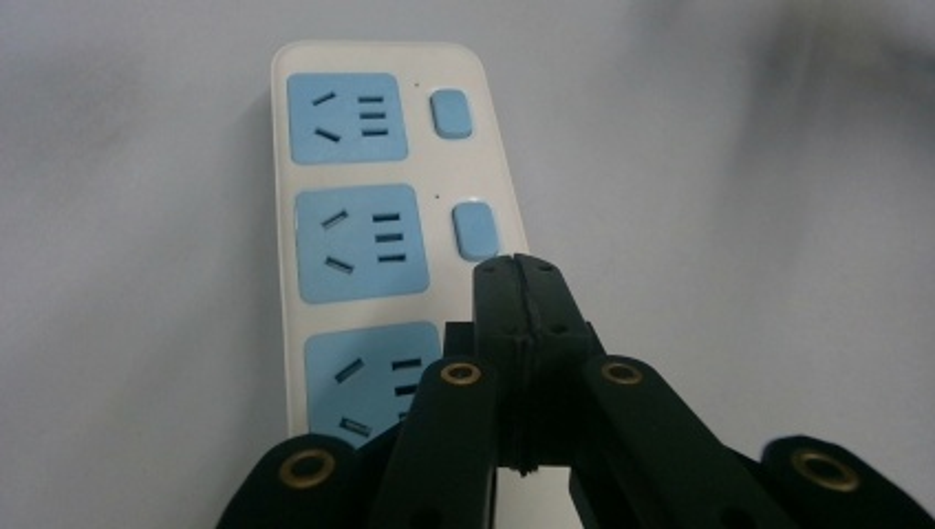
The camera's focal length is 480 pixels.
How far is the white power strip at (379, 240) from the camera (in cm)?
13.7
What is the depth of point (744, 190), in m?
0.208
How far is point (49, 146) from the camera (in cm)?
15.7
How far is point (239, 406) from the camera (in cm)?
13.9
